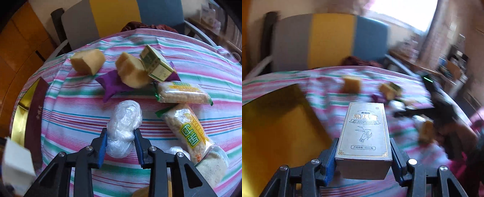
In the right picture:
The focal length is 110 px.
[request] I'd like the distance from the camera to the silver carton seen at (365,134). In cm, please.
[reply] About 10.3 cm
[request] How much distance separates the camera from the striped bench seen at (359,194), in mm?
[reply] About 145 mm
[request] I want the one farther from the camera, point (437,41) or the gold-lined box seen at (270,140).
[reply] Point (437,41)
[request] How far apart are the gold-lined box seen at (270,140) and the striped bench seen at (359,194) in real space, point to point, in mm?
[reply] About 234 mm
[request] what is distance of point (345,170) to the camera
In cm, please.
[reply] About 9.2 cm
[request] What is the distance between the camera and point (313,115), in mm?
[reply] About 228 mm
